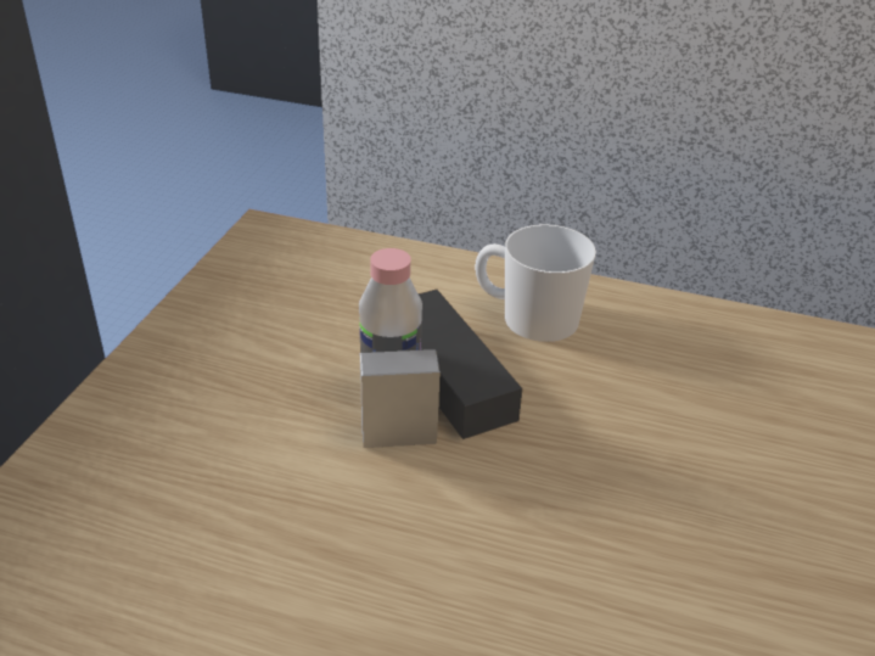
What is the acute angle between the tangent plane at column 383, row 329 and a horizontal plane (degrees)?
90

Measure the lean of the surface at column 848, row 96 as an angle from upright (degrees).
0

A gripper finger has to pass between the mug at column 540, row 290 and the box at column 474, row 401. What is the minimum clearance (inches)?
1.7

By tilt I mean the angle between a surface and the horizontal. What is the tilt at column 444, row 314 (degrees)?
0

